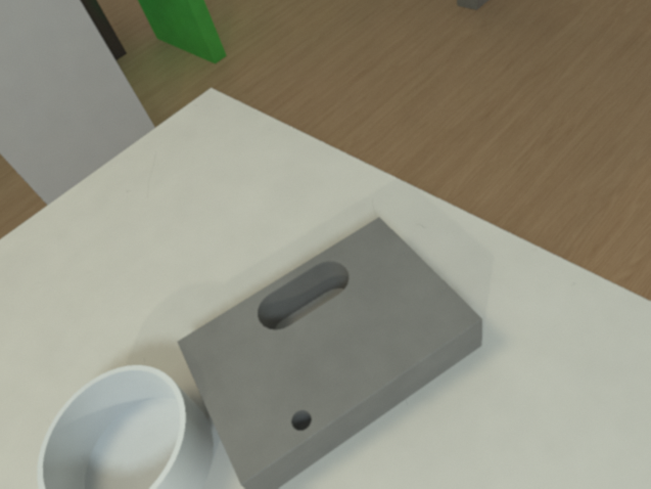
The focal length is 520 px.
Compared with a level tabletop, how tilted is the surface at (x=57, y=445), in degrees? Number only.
89
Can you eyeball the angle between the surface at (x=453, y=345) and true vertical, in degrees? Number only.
1
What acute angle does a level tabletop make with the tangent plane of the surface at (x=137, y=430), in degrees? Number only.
0
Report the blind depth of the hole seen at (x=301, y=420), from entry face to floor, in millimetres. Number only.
19
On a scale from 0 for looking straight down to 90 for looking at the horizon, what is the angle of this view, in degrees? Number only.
41
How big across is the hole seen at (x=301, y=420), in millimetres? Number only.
14
